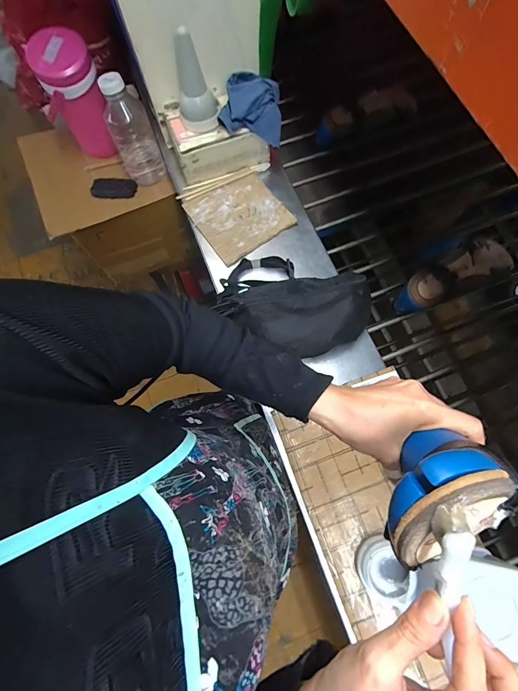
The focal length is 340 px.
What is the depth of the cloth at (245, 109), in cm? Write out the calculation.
Edges: (270, 79), (270, 146)
Actual size ≈ 13.7 cm
Size in pixels = 146 − 79 = 67 px
Distance = focal length × actual size / size in pixels = 340 × 13.7 / 67 = 69.5 cm
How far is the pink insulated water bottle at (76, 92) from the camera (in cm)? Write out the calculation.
Edges: (47, 27), (95, 157)
Actual size ≈ 33.3 cm
Size in pixels = √((95 − 47)² + (157 − 27)²) = 139 px
Distance = focal length × actual size / size in pixels = 340 × 33.3 / 139 = 81.5 cm
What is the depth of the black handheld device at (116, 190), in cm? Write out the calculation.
Edges: (90, 188), (137, 188)
Actual size ≈ 11.8 cm
Size in pixels = 137 − 90 = 47 px
Distance = focal length × actual size / size in pixels = 340 × 11.8 / 47 = 85.4 cm
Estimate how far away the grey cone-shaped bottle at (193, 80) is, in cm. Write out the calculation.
Edges: (179, 26), (205, 131)
Actual size ≈ 19.5 cm
Size in pixels = √((205 − 179)² + (131 − 26)²) = 108 px
Distance = focal length × actual size / size in pixels = 340 × 19.5 / 108 = 61.4 cm
